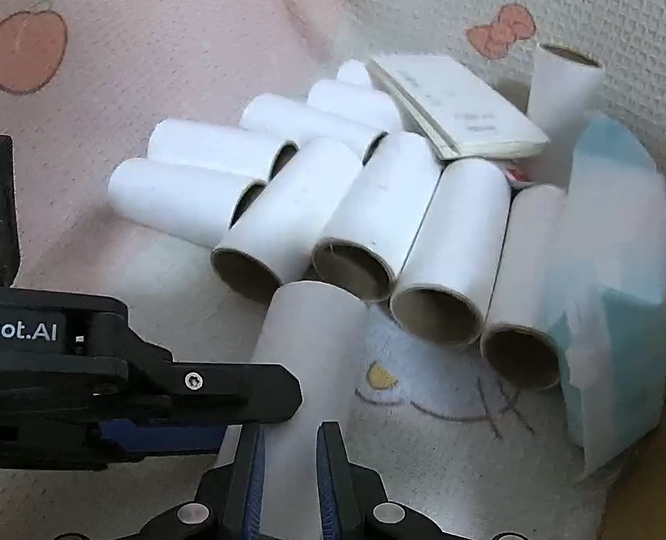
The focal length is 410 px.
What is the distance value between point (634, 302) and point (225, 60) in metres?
0.318

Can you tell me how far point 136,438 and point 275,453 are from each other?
54mm

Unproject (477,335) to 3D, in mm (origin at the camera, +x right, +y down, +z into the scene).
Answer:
(60, 26, 161)

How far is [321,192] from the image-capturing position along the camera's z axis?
206mm

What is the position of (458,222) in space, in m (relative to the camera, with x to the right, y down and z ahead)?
(0.057, -0.022, 0.179)

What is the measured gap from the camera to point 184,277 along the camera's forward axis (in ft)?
0.725

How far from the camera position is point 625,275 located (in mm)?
108

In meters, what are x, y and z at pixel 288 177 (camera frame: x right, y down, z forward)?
(-0.023, -0.049, 0.212)

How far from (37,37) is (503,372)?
34.3 cm

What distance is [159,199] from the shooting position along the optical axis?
0.700ft

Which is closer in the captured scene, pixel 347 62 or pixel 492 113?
pixel 492 113

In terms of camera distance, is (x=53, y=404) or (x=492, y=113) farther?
(x=492, y=113)

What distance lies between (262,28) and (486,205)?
0.815 feet

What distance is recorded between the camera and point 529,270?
6.17 inches

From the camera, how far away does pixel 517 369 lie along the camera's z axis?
15.9 cm

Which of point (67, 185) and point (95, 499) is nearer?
point (95, 499)

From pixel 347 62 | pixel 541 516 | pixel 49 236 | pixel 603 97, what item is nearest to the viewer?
pixel 541 516

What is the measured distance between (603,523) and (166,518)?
0.527ft

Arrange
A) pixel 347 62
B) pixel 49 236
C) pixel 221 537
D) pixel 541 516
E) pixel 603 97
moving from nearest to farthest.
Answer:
pixel 221 537 → pixel 541 516 → pixel 603 97 → pixel 49 236 → pixel 347 62

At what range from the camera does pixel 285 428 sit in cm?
12.8

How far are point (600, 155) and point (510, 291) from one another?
101mm

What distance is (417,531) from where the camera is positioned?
0.220 ft

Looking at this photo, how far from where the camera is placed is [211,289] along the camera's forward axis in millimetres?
215
